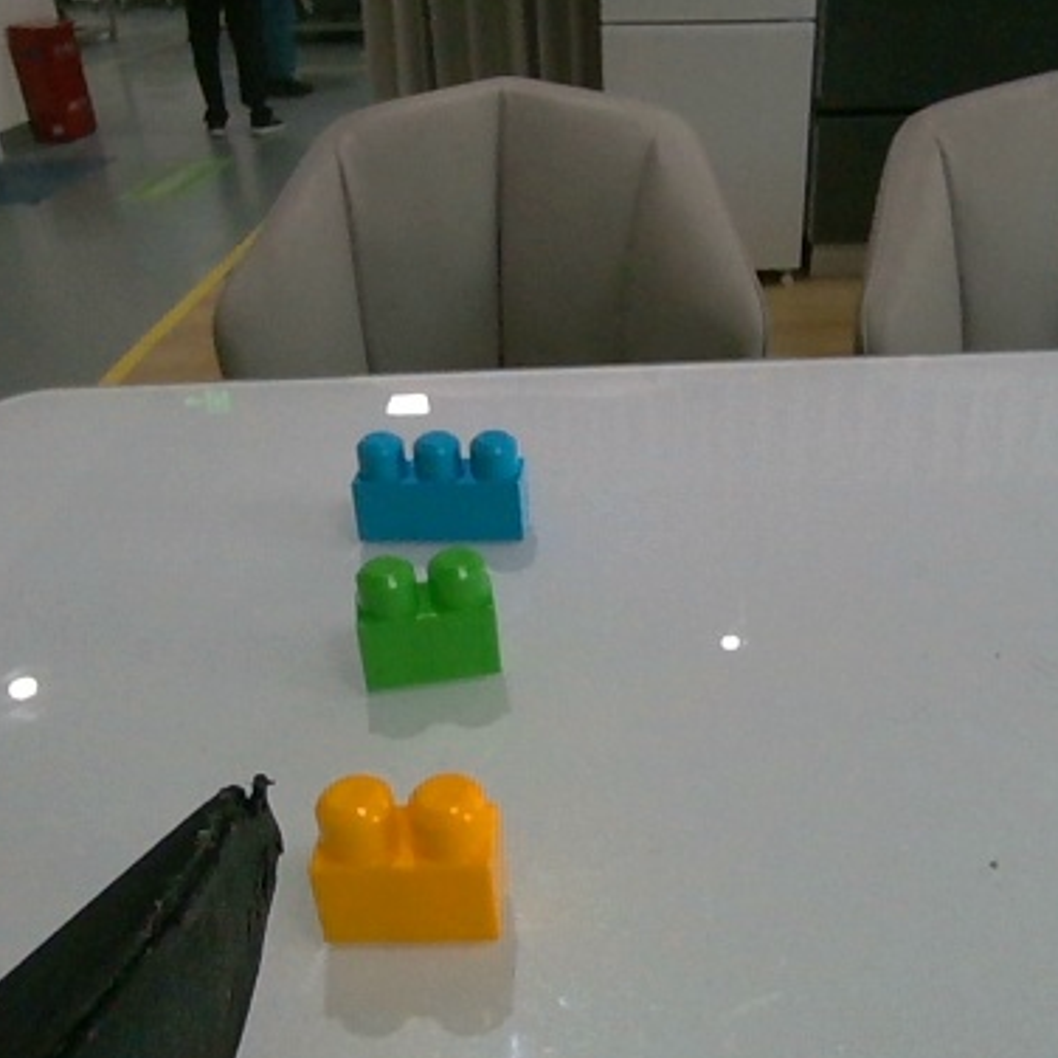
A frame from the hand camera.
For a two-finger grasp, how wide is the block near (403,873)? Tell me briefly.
Maybe 65 mm.
